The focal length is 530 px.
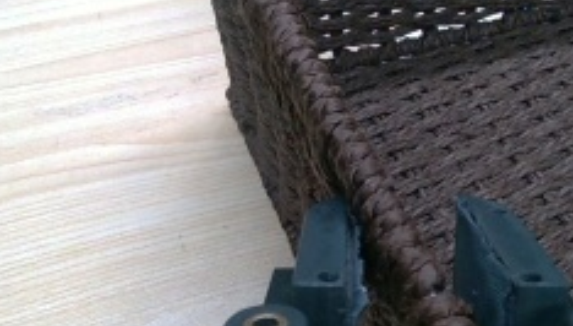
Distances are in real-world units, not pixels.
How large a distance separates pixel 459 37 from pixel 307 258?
0.21m

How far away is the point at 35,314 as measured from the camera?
0.21 m

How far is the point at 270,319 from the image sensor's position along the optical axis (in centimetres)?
7.0

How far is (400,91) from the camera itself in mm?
247

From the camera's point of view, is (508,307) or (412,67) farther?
(412,67)

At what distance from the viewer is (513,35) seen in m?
0.26

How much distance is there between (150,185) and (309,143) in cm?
14.3

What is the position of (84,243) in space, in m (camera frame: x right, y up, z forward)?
(-0.084, -0.034, 0.231)

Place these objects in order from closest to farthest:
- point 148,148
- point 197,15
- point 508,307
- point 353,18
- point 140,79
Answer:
point 508,307, point 353,18, point 148,148, point 140,79, point 197,15

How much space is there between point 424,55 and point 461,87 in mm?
26

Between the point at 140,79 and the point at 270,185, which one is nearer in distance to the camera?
the point at 270,185

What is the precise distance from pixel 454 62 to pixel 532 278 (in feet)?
0.66

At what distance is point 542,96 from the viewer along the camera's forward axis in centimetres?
23.9

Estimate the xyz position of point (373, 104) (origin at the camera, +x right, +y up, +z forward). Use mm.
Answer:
(40, 27, 245)

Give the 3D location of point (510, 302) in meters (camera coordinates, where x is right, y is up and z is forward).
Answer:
(0.032, -0.020, 0.071)

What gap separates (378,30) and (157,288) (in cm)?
14.9

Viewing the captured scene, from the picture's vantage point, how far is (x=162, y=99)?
0.923ft

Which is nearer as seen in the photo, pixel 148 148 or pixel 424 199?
pixel 424 199

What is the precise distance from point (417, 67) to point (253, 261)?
0.12 m

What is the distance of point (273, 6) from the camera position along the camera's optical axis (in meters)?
0.14

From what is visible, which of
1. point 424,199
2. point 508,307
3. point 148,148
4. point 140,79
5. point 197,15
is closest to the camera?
point 508,307

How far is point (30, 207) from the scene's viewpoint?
0.25 metres

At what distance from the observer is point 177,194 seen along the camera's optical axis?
0.24 m
